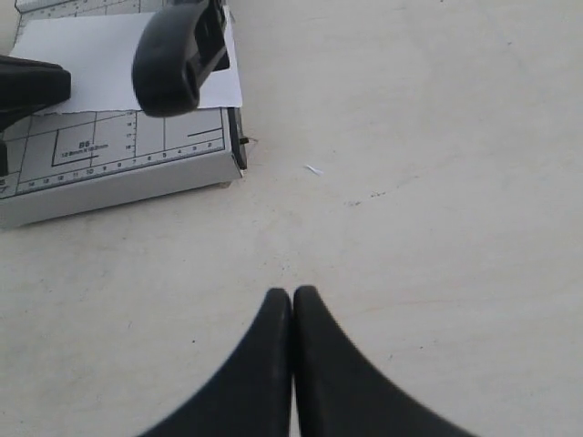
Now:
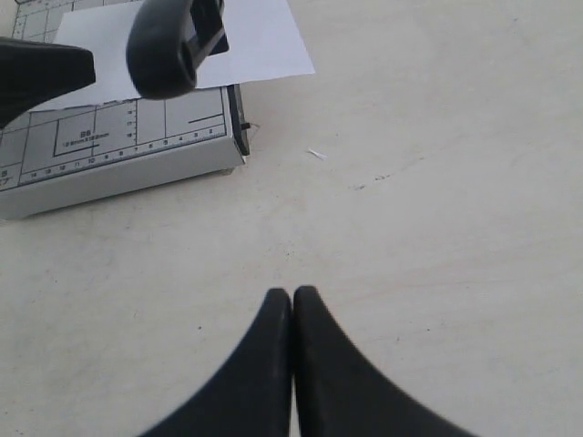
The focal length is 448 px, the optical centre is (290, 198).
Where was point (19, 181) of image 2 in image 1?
[16, 190]
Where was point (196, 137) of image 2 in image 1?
[195, 150]
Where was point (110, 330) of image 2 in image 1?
[103, 342]
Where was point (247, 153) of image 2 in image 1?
[244, 167]
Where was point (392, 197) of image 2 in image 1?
[387, 213]
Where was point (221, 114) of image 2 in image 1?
[220, 128]
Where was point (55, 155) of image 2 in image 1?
[53, 165]
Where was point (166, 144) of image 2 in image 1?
[164, 156]
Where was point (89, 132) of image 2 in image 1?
[88, 143]
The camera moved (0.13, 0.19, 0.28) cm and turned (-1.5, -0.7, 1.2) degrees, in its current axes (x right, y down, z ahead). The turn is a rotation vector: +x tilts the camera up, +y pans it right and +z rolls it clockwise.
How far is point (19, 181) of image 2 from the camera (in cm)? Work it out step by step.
In image 1: (16, 190)
Lens distortion: small
With the camera's turn undone = (16, 190) rotated by (1.5, 0.7, -1.2) degrees = (23, 184)
Disparity in x = 23 - 19 = 4 px, too small to triangulate
Depth by eye ≈ 29.8 cm
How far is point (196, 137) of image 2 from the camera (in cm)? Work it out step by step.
In image 1: (195, 150)
Lens distortion: small
With the camera's turn undone = (195, 150) rotated by (1.5, 0.7, -1.2) degrees = (199, 140)
Disparity in x = 199 - 196 = 3 px, too small to triangulate
Depth by eye ≈ 28.9 cm
